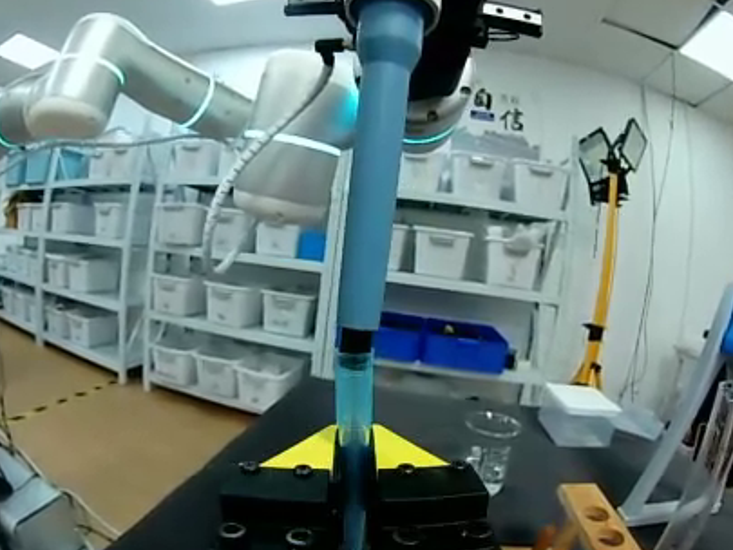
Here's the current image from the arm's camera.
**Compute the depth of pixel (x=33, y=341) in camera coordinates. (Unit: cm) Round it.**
235 cm.

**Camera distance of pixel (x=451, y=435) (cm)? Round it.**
52 cm.

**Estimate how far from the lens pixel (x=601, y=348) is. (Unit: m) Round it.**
2.13 m.

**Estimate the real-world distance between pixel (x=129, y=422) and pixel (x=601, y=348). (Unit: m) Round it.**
2.88 m.

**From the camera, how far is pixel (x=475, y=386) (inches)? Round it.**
85 in.

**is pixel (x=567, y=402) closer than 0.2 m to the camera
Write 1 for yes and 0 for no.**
0

